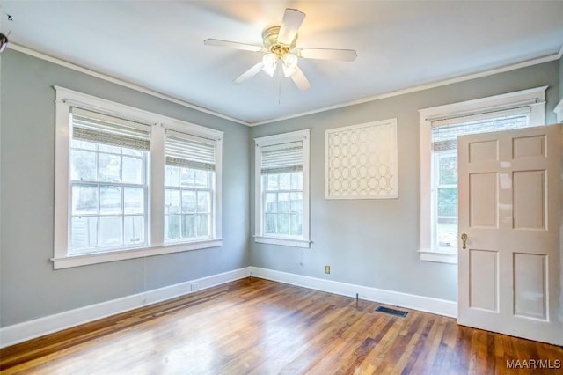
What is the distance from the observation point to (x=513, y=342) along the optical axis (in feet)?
9.06

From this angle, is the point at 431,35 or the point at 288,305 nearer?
the point at 431,35

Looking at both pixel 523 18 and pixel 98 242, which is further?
pixel 98 242

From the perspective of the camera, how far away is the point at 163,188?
397 centimetres

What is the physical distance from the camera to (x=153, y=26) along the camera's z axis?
2.45 m

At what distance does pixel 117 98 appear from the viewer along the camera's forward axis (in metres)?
3.52

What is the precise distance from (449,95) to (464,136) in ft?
2.07

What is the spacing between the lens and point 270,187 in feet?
17.1

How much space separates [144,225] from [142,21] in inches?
95.7

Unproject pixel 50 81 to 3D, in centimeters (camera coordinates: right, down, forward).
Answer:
(-238, -109, 299)

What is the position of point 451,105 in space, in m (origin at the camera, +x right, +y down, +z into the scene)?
(2.03, -0.98, 3.45)

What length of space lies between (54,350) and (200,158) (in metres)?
2.83

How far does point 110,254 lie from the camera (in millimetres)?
3389

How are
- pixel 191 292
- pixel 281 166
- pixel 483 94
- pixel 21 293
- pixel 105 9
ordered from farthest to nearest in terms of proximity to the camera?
1. pixel 281 166
2. pixel 191 292
3. pixel 483 94
4. pixel 21 293
5. pixel 105 9

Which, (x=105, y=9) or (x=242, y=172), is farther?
(x=242, y=172)

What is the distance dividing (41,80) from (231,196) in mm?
2894

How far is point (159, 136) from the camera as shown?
3.96 metres

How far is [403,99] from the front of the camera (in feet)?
12.5

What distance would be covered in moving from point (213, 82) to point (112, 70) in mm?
1116

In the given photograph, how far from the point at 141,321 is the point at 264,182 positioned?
287cm

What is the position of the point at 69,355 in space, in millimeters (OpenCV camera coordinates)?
(-1833, 1446, 2500)

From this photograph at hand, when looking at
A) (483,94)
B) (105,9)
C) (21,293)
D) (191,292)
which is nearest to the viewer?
(105,9)

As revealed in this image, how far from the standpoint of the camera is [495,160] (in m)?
3.03
